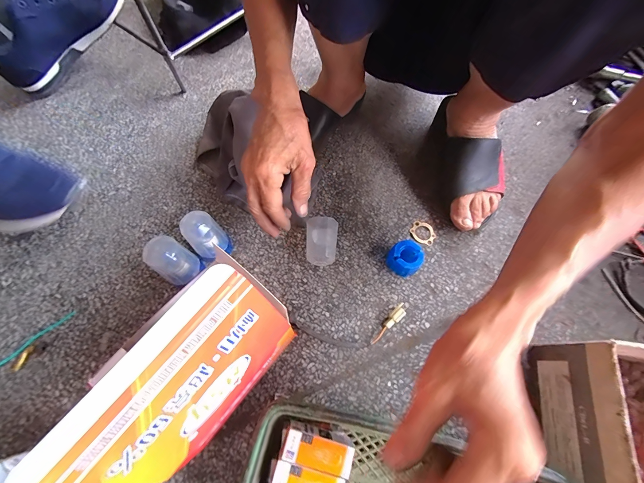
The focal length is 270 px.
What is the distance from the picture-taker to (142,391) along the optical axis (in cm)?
15.0

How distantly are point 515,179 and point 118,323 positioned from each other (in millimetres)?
641

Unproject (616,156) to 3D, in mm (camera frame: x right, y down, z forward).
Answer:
(229, -66, 214)

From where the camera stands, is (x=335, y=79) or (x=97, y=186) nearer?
(x=335, y=79)

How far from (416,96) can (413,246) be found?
0.343 metres

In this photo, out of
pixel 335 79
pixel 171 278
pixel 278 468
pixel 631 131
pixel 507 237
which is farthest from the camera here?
pixel 507 237

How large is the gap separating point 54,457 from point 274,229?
23.8cm

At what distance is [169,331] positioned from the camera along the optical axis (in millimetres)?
155

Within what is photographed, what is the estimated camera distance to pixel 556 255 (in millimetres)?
206

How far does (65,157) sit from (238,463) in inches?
21.32

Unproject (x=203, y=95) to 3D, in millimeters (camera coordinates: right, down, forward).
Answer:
(-229, -281, 528)

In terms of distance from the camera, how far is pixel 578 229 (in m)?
0.209

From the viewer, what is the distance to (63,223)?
0.408 meters

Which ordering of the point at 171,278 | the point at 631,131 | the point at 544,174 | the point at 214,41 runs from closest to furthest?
the point at 631,131 < the point at 171,278 < the point at 544,174 < the point at 214,41

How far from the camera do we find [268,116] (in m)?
0.274

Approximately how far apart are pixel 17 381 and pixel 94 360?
85mm

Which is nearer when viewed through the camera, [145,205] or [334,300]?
[334,300]

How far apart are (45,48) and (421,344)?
774 millimetres

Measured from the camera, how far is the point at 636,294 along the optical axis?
403 millimetres

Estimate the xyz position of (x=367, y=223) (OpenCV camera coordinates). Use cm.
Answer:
(7.0, -2.8, 42.1)

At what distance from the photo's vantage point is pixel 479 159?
39.5cm

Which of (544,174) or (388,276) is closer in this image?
(388,276)

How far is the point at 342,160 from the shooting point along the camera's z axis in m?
0.471
